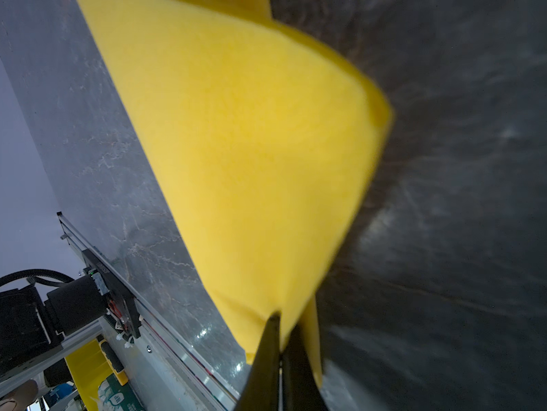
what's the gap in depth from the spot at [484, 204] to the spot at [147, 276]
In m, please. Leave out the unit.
0.18
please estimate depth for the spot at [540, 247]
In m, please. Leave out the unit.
0.04
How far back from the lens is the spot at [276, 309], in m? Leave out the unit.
0.09
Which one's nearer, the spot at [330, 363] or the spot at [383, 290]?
spot at [383, 290]
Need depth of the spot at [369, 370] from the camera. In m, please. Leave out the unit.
0.08
